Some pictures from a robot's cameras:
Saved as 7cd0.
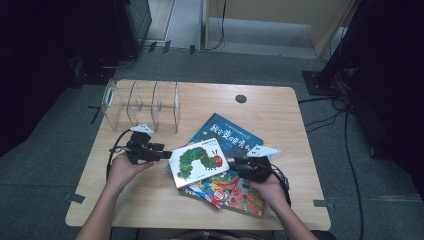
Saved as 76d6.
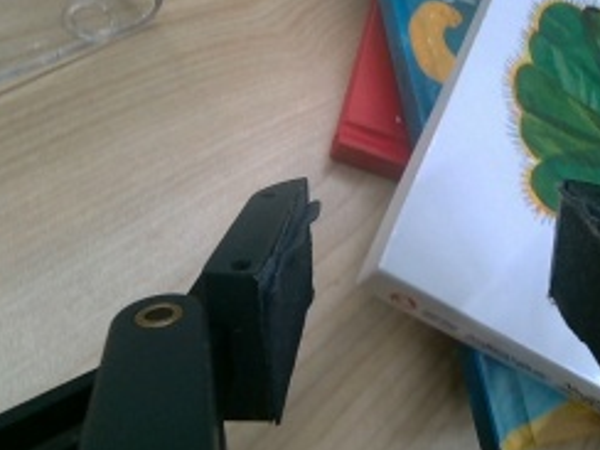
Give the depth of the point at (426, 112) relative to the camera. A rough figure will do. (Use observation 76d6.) 153 millimeters
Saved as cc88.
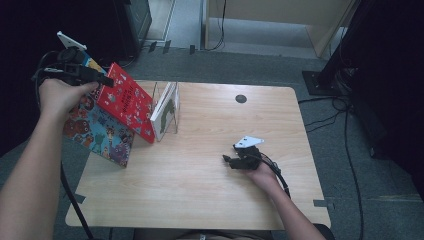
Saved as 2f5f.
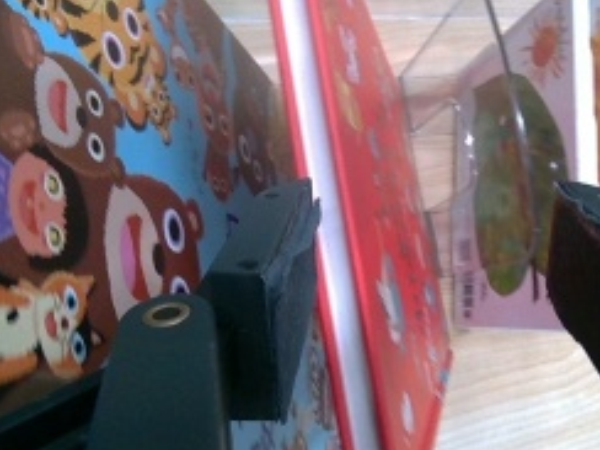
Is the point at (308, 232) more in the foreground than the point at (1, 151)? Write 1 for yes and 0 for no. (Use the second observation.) 1
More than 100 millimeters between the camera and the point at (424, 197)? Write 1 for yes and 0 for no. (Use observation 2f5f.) 1
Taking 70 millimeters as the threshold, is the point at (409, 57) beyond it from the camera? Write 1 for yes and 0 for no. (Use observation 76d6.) 1
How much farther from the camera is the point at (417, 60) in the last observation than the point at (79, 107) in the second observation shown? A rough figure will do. 213 millimeters
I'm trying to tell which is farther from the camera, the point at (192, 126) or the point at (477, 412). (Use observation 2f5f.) The point at (477, 412)
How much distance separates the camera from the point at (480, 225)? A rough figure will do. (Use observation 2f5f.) 315 millimeters
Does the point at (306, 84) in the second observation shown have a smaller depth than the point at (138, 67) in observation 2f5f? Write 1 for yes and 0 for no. 0
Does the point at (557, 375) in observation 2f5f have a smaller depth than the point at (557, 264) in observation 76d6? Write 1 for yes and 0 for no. 0
